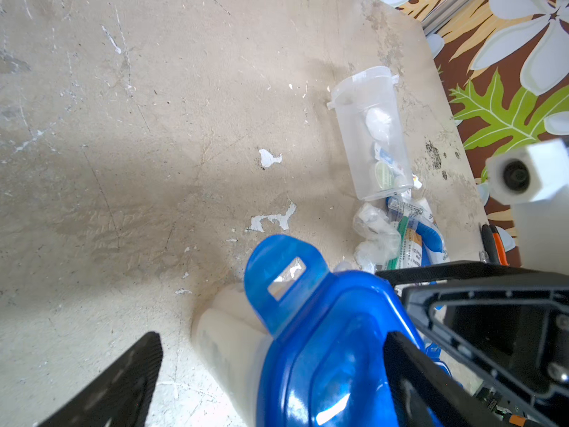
Query: Camera frame question: should the TCP go up or down to point at the blue lid @ <349, 397>?
Result: I'd say down.
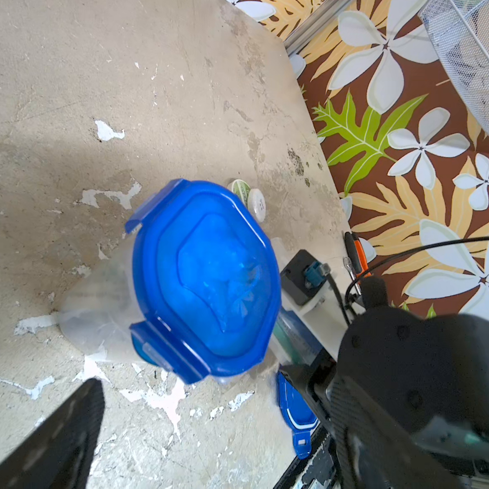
Query: Camera frame question: should the TCP go up or down to point at the blue lid @ <205, 275>?
Result: I'd say up.
